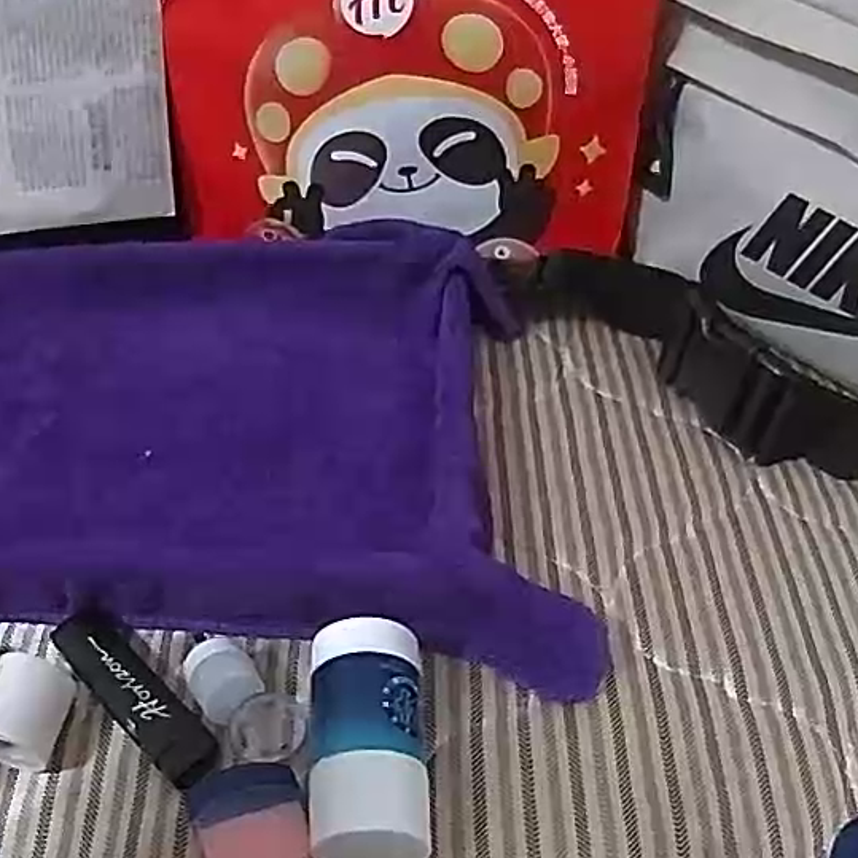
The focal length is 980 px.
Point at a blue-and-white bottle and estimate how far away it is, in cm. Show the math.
Pixel: (373, 742)
Endpoints: (304, 749), (428, 744)
Apparent span = sqrt((428 - 304)^2 + (749 - 744)^2) = 124 px
Physical span: about 3.7 cm
Depth = focal length * physical span / apparent span = 980 * 3.7 / 124 = 29.2 cm
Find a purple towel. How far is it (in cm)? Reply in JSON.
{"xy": [139, 436], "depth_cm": 41.7}
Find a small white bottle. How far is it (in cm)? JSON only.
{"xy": [23, 710], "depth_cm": 29.8}
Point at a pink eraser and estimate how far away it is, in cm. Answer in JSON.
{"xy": [253, 830], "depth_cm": 28.1}
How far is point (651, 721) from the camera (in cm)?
32.5
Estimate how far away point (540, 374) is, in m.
0.454
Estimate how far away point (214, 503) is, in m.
0.390
